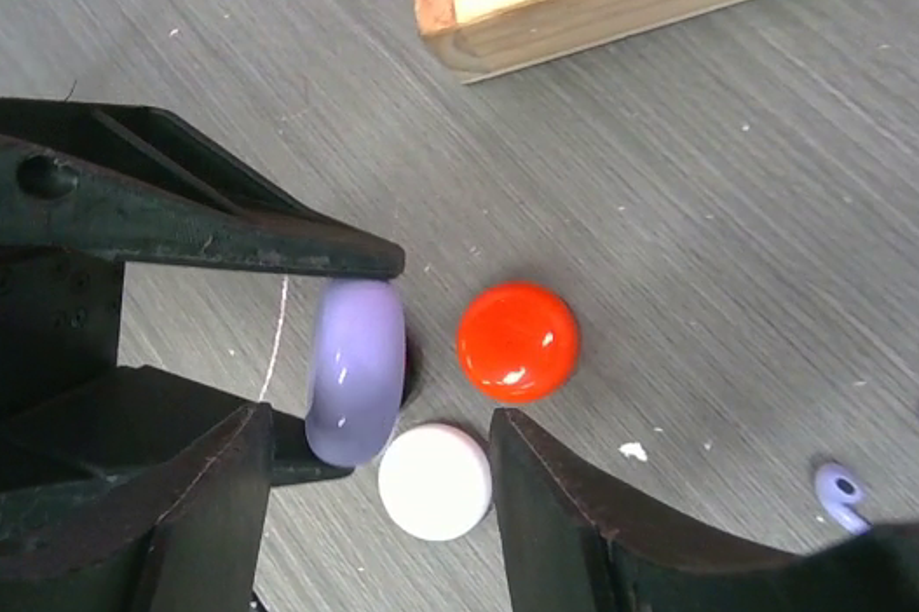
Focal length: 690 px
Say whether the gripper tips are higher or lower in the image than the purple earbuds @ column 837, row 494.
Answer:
higher
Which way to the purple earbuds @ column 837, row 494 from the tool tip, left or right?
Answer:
right
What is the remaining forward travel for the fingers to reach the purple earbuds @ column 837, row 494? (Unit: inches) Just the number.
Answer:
1.0
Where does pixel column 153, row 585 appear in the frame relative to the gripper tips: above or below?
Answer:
below
